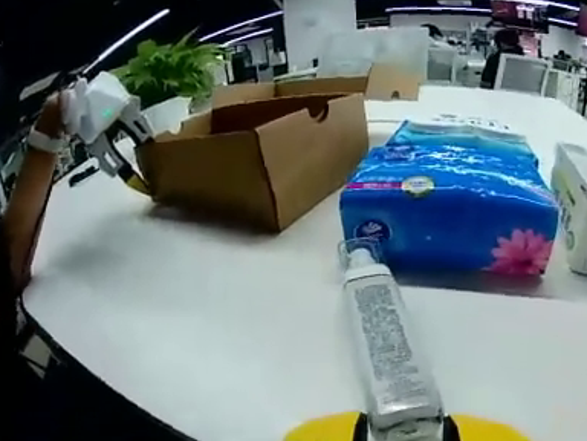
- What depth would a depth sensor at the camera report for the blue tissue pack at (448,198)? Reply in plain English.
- Close to 17 centimeters.
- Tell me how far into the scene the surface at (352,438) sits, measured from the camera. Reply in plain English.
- 8 centimeters or so.
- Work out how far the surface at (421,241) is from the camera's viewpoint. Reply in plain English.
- Its depth is about 18 centimeters.
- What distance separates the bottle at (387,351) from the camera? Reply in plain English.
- I'd estimate 12 centimeters.
